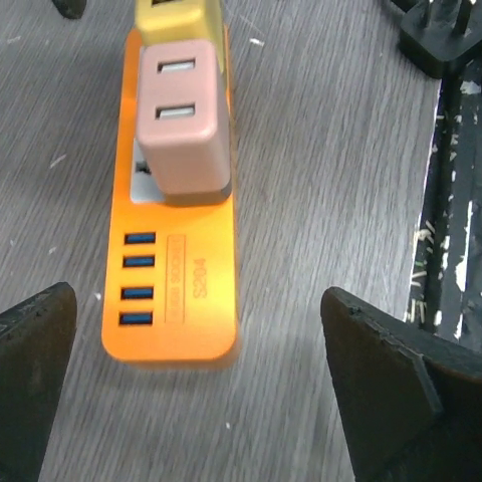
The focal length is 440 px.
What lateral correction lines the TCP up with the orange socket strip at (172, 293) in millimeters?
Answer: left: 10
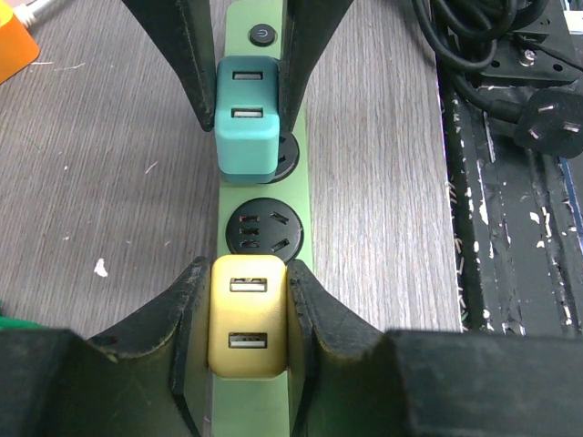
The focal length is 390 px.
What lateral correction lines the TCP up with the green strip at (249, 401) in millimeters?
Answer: right: 1
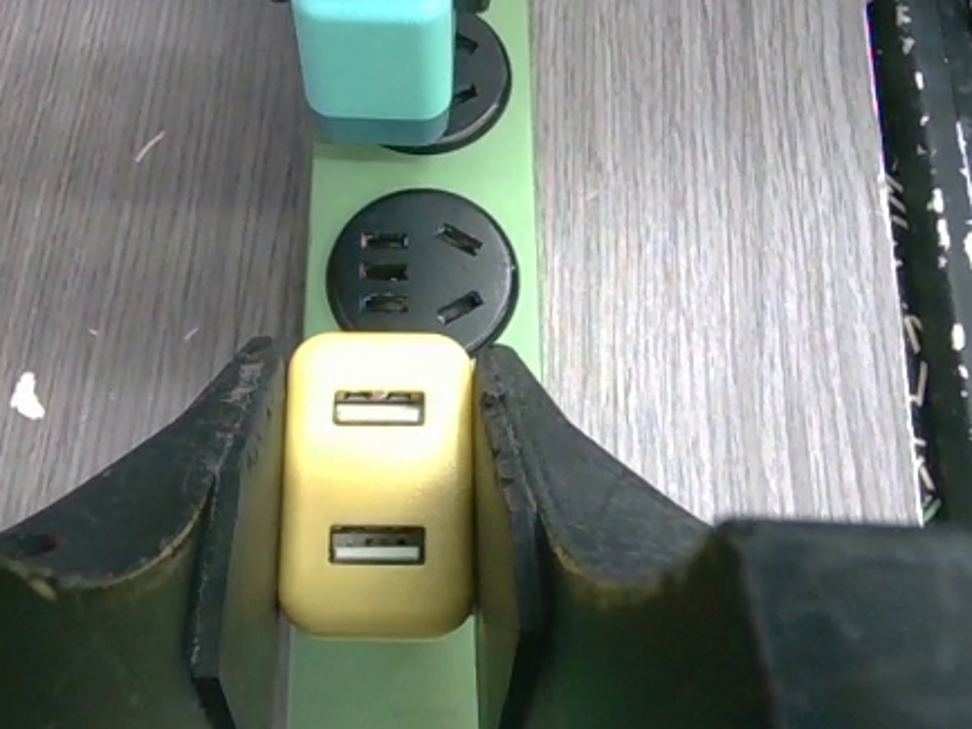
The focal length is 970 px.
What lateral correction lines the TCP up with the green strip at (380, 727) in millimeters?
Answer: right: 1
